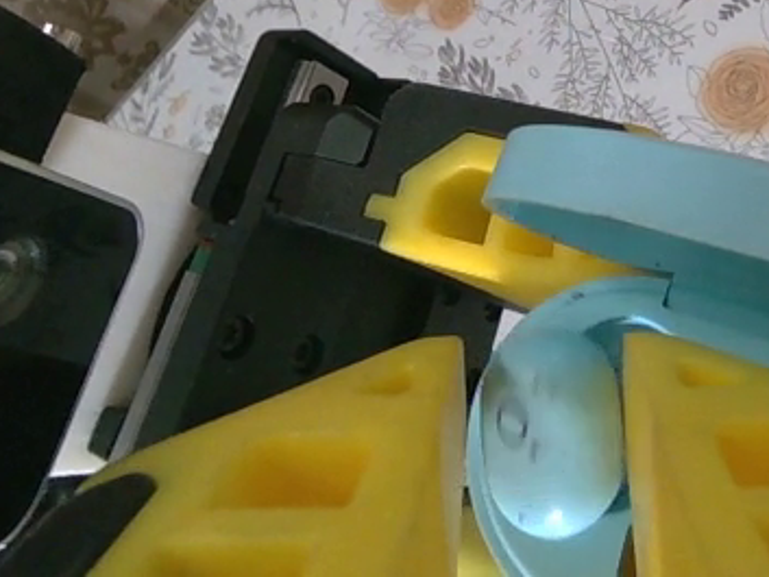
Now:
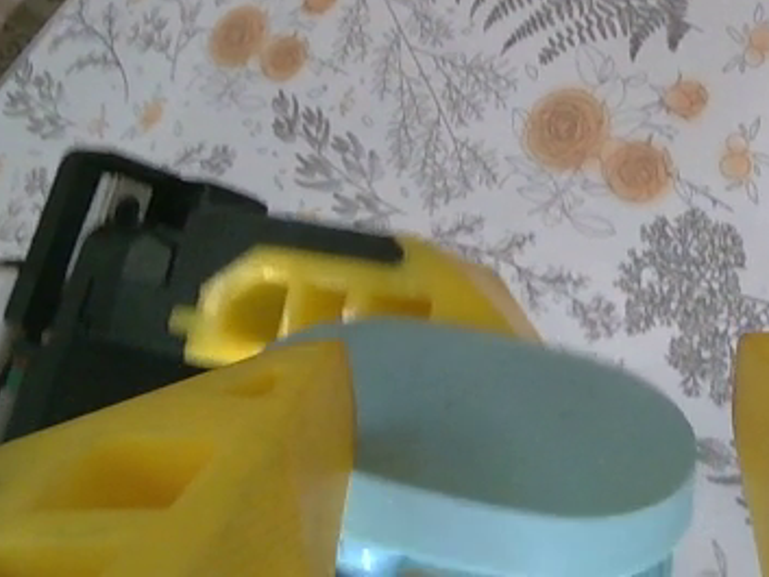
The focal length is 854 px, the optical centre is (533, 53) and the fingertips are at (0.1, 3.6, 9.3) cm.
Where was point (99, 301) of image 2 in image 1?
[290, 182]
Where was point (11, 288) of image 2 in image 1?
[200, 170]
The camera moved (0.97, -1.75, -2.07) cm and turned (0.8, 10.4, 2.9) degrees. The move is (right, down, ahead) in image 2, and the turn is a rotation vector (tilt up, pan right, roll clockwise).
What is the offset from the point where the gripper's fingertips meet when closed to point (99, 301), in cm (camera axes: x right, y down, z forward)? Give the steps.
Match in image 1: (290, 182)
Lens distortion: small
With the camera's turn undone = (290, 182) rotated by (-0.8, -10.4, -2.9) degrees = (118, 221)
Shift in y = 221 - 301 = -80 px
Pixels from centre = 221 - 53 = 168 px
Depth = (focal length * move down - pixels from centre * move ahead) / shift = (854 * (-1.75) - 168 * (-2.07)) / (-80) = (-1494.5 - (-347.76)) / (-80) = -1146.74 / (-80) = 14.3 cm
Right of the camera = (x - centre x) * depth / focal length = (99 - 533) * 14.3 / 854 = -7.3 cm
Down from the camera = (y - centre y) * depth / focal length = (301 - 53) * 14.3 / 854 = 4.2 cm
Offset = (right, down, depth) - fingertips = (-7.3, 4.2, 14.3) - (0.1, 3.6, 9.3) = (-7.4, 0.6, 5.0) cm
Between the fingers? no
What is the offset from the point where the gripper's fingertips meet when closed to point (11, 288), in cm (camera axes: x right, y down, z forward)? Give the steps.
Match in image 1: (200, 170)
Lens distortion: small
With the camera's turn undone = (200, 170) rotated by (-0.8, -10.4, -2.9) degrees = (12, 216)
Shift in y = 216 - 288 = -72 px
Pixels from centre = 216 - 53 = 163 px
Depth = (focal length * move down - pixels from centre * move ahead) / shift = (854 * (-1.75) - 163 * (-2.07)) / (-72) = (-1494.5 - (-337.41)) / (-72) = -1157.09 / (-72) = 16.1 cm
Right of the camera ~ -10.0 cm
Down from the camera ~ 4.5 cm
Offset = (right, down, depth) - fingertips = (-10.0, 4.5, 16.1) - (0.1, 3.6, 9.3) = (-10.1, 0.9, 6.8) cm
Between the fingers? no
